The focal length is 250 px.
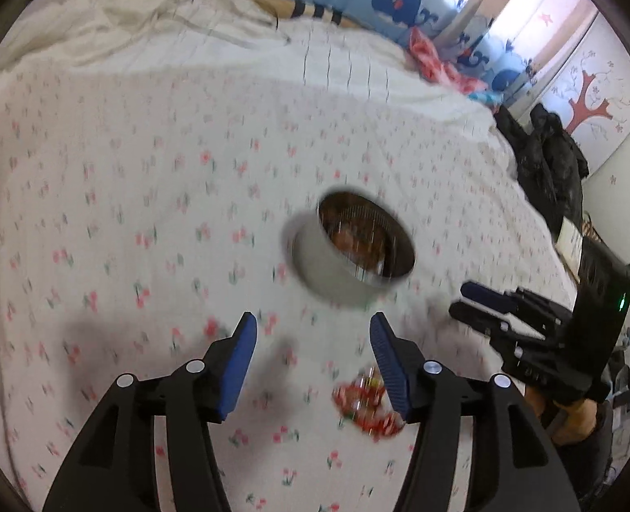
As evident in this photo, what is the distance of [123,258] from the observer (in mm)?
146

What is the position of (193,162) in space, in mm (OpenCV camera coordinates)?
(-111, -85, 199)

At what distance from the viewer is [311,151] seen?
291 mm

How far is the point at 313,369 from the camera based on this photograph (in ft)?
0.554

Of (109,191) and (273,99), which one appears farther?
(273,99)

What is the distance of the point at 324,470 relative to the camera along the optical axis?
128 millimetres

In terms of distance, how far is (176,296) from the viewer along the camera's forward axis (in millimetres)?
153

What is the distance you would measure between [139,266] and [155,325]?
0.149 feet

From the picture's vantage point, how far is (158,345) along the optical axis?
0.135m

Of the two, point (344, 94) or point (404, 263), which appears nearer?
point (404, 263)

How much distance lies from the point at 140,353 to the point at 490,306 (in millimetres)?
286

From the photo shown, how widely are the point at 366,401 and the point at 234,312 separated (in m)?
0.121

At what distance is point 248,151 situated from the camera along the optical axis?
24.4 cm

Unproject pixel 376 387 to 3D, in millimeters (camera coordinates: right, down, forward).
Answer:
(50, 106, 178)

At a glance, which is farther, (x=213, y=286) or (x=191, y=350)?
(x=213, y=286)

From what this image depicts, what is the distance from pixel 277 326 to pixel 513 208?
0.663m

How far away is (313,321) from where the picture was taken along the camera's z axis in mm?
187

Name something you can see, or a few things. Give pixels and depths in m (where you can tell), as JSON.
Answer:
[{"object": "round metal tin", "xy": [349, 254]}, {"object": "flowered bedsheet", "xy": [128, 192], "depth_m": 0.162}, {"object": "black garment", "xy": [553, 159]}]
